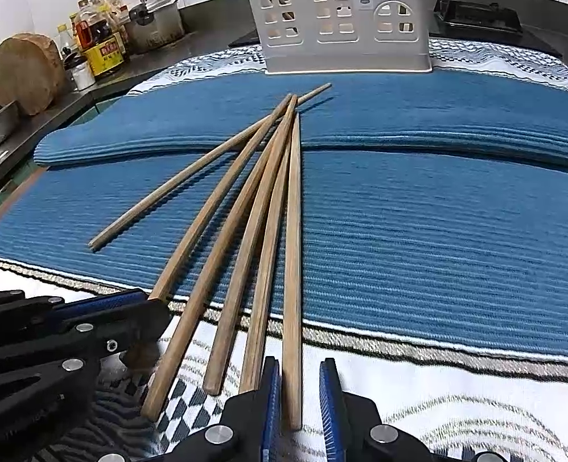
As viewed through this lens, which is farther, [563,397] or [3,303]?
[3,303]

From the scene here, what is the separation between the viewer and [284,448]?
10.4 cm

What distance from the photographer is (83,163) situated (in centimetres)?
34.5

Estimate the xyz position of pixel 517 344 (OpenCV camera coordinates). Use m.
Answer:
(0.094, 0.043, 0.113)

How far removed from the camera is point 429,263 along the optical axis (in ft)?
0.503

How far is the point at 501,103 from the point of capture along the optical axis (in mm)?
253

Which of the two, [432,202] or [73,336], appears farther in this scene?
[432,202]

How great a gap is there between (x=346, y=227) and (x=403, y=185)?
5.0 cm

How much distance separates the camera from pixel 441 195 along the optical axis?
0.612 ft

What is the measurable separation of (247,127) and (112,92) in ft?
2.557

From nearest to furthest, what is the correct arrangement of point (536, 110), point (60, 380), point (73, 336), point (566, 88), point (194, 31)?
point (60, 380) < point (73, 336) < point (536, 110) < point (566, 88) < point (194, 31)

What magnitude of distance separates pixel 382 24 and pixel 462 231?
256 millimetres

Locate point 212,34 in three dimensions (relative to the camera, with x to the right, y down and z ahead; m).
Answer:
(-0.230, -0.643, 0.993)

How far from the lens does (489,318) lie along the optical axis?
0.125 meters

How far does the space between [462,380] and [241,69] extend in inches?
17.52

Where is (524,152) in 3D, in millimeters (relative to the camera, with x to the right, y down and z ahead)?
(162, -60, 195)

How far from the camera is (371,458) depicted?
6.4 centimetres

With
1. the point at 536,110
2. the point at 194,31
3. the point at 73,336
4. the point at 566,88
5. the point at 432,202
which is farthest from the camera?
the point at 194,31

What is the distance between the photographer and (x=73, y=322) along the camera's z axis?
0.116 m

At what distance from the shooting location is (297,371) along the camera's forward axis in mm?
125

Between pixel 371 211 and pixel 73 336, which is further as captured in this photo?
pixel 371 211

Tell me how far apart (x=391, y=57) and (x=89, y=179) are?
330mm

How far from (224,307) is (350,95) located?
23.2 cm
